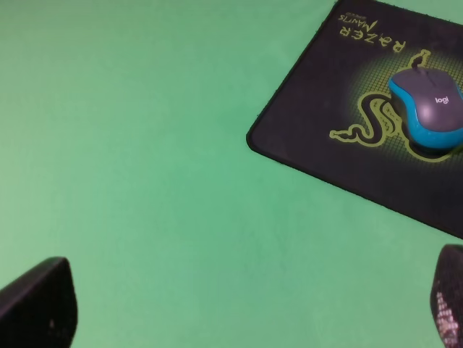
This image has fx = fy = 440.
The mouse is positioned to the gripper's right.
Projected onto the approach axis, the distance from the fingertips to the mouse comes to 28.6 centimetres.
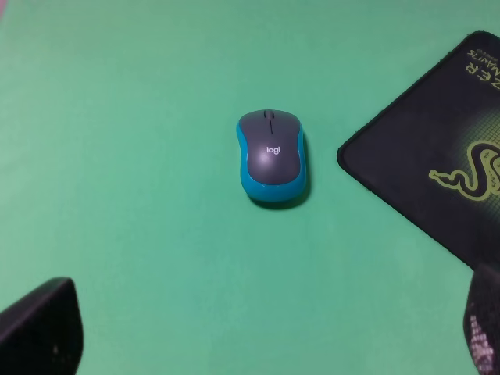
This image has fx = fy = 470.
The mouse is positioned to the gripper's right.
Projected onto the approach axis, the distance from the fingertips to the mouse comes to 27.8 centimetres.
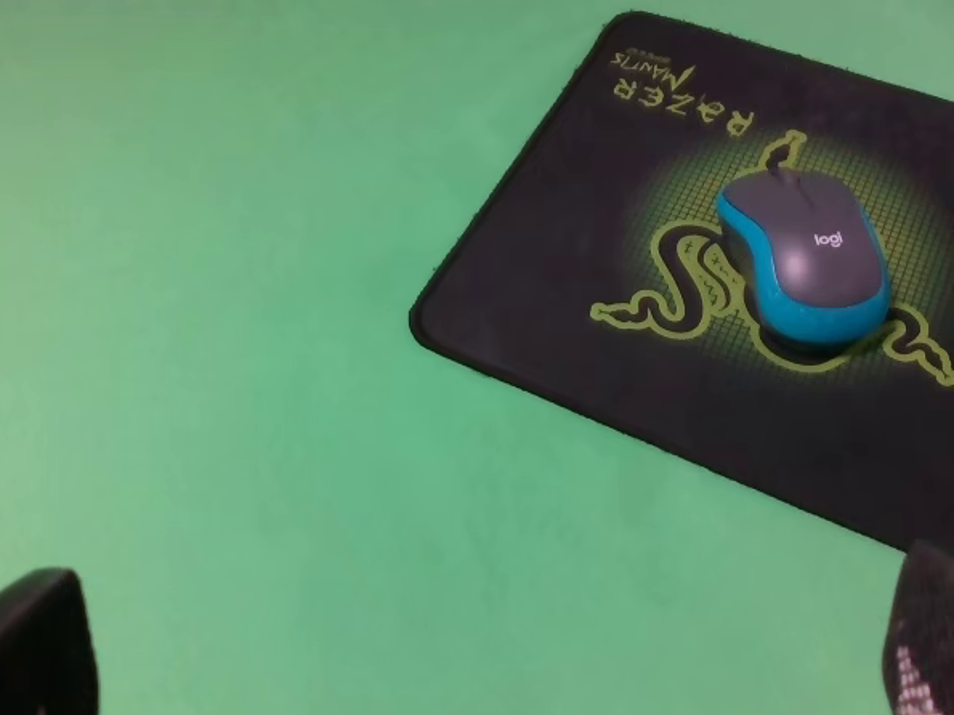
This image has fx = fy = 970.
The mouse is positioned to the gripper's right.
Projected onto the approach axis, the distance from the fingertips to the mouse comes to 29.2 centimetres.
